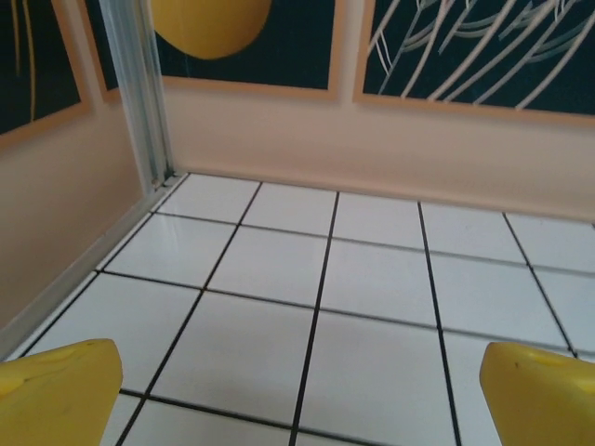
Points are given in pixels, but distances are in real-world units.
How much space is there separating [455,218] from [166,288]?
324 millimetres

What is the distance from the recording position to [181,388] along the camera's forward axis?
24.6cm

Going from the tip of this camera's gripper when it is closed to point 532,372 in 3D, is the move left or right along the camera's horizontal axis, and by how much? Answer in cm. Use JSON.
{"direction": "right", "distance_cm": 4.7}

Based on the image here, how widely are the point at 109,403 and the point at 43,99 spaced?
0.356 meters

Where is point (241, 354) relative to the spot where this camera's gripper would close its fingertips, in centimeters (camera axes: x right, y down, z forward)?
(-4.1, 6.1, 17.6)

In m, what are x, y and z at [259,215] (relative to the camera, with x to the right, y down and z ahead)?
(-0.041, -0.012, 0.422)

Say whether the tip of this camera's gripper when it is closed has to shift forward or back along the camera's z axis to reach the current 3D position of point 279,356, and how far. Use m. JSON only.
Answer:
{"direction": "forward", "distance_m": 0.176}

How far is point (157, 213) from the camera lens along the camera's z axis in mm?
419

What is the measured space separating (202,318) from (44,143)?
225 mm

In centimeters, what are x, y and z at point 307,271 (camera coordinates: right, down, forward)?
(1.1, 4.4, 34.5)

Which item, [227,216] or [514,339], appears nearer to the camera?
[514,339]

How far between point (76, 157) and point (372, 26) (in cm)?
34.6

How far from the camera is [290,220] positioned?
415 mm

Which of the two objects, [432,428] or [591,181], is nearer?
[432,428]

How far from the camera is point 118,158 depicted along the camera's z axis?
0.448 metres

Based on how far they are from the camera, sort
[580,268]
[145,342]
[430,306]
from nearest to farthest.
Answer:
1. [145,342]
2. [430,306]
3. [580,268]

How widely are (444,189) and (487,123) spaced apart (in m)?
0.093

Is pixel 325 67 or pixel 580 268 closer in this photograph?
pixel 580 268

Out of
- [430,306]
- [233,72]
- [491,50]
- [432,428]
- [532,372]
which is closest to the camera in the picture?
[532,372]

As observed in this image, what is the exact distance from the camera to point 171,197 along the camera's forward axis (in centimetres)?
44.6

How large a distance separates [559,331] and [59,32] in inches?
20.47

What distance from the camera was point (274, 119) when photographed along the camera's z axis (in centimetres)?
47.6

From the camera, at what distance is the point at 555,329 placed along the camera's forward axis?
0.981ft

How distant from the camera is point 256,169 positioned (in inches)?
20.41

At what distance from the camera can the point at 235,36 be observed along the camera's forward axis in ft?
1.419

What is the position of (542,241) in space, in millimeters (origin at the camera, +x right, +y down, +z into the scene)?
(270, 17, 398)

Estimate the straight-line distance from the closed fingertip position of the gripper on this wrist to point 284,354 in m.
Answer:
0.188
